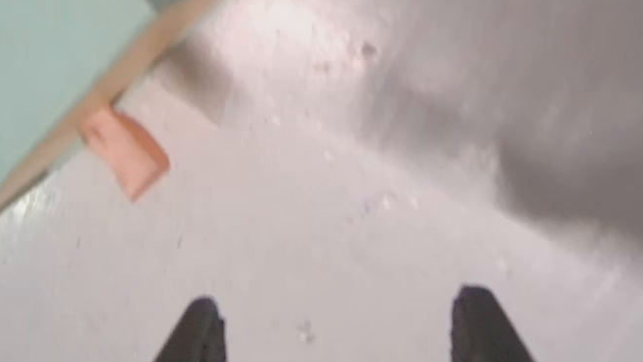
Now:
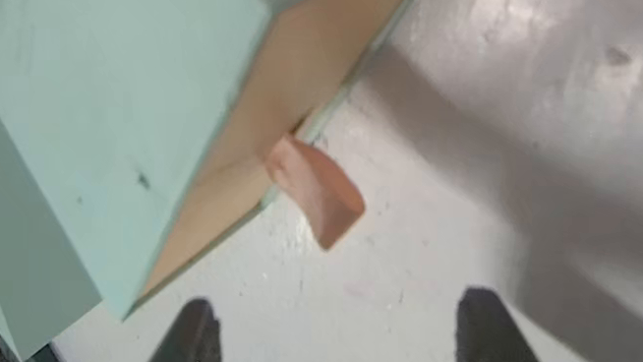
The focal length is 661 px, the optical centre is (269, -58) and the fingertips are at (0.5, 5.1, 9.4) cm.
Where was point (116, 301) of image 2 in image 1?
out of view
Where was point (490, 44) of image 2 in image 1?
[279, 38]
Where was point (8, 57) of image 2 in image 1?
out of view
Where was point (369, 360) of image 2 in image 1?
[145, 298]
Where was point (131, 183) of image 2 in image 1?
out of view
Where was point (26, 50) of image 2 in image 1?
out of view
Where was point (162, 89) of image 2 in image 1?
[30, 69]
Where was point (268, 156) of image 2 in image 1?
[83, 125]
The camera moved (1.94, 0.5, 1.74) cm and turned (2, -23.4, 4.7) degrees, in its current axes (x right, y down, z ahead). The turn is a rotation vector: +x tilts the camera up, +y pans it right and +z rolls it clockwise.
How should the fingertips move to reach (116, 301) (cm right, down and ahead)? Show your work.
Same point in image 1: out of view, so can't triangulate
Estimated depth ≈ 11.7 cm
Right of the camera ≈ -2.7 cm
Down from the camera ≈ 5.9 cm
From the fingertips = (right, down, depth) − fingertips = (-2.7, 5.9, 11.7) − (0.5, 5.1, 9.4) = (-3.2, 0.8, 2.3) cm
Between the fingers? no
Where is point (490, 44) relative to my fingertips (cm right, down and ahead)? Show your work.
Same point in image 1: (279, 38)
Lens distortion: small
Corrected for the turn = (279, 38) rotated by (-2, 23.4, -4.7) degrees = (578, 60)
Parallax in x = 578 − 490 = 88 px
Pixels from centre = 578 − 269 = 309 px
Depth = (focal length × move right − pixels from centre × move ahead) ÷ parallax = (661 × 1.94 − 309 × 1.74) ÷ 88 = (1282.34 − 537.66) ÷ 88 = 744.68 ÷ 88 = 8.5 cm
Right of the camera = (x − centre x) × depth ÷ focal length = (490 − 269) × 8.5 ÷ 661 = 2.8 cm
Down from the camera = (y − centre y) × depth ÷ focal length = (44 − (-58)) × 8.5 ÷ 661 = 1.3 cm
From the fingertips = (right, down, depth) − fingertips = (2.8, 1.3, 8.5) − (0.5, 5.1, 9.4) = (2.3, -3.8, -0.9) cm
Between the fingers? no
